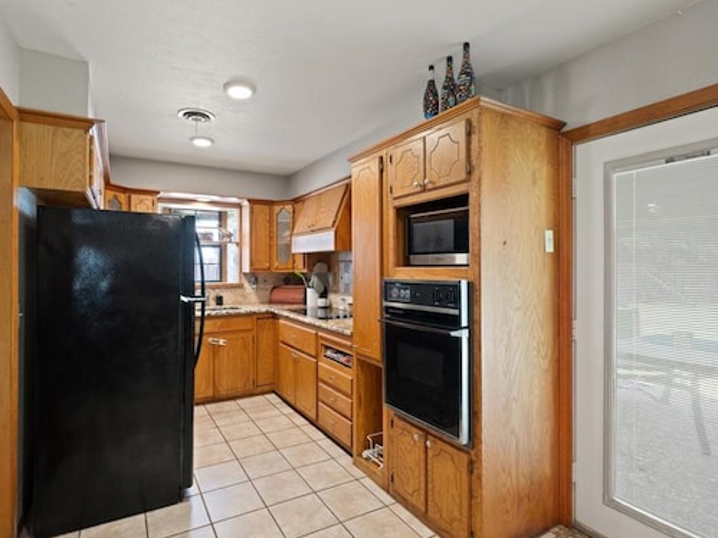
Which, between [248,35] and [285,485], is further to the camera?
[285,485]

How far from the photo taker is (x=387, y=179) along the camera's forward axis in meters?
2.52

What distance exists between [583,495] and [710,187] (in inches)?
63.0

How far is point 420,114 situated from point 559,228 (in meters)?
1.21

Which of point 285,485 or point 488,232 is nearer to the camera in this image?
point 488,232

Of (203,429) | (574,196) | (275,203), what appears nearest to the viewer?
(574,196)

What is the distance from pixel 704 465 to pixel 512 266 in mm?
1128

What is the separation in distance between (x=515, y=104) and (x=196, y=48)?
71.8 inches

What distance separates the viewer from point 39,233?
1982 mm

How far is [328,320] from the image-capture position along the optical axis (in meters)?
3.86

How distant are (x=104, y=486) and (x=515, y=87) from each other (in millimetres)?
3276

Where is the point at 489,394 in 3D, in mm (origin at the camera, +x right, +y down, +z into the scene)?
(609, 597, 1989)

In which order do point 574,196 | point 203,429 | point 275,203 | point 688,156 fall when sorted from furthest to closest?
point 275,203 > point 203,429 > point 574,196 > point 688,156

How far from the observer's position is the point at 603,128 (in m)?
2.14

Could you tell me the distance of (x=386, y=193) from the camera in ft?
8.35

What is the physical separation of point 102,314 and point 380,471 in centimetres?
193

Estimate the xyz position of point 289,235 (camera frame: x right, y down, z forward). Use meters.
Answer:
(-0.84, -0.40, 4.83)

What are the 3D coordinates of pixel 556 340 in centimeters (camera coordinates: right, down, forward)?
(105, 39, 230)

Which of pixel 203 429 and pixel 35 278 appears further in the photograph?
pixel 203 429

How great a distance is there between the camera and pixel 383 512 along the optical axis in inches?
92.3

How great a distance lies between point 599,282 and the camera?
7.19 feet

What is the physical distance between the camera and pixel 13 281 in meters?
1.82

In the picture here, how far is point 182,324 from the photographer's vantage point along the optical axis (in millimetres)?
2380
